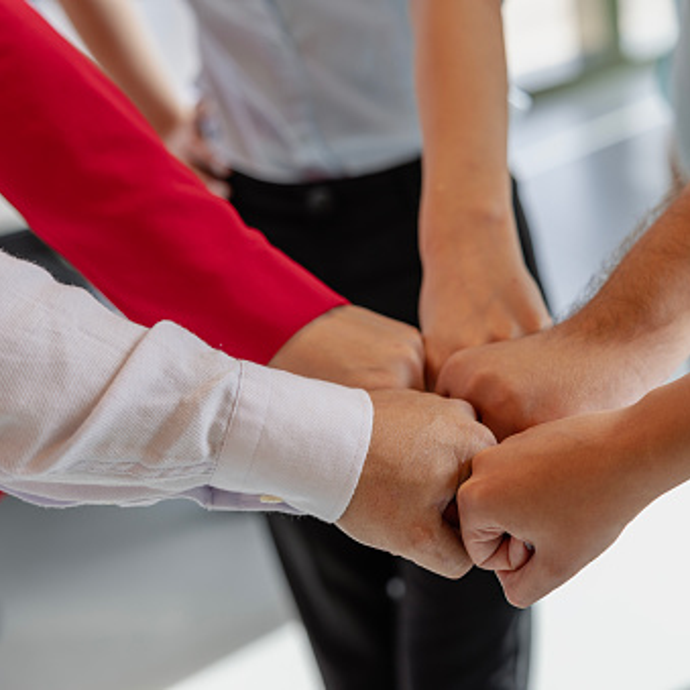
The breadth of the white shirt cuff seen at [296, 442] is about 0.063 meters.
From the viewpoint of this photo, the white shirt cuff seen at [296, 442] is 0.748 meters away.
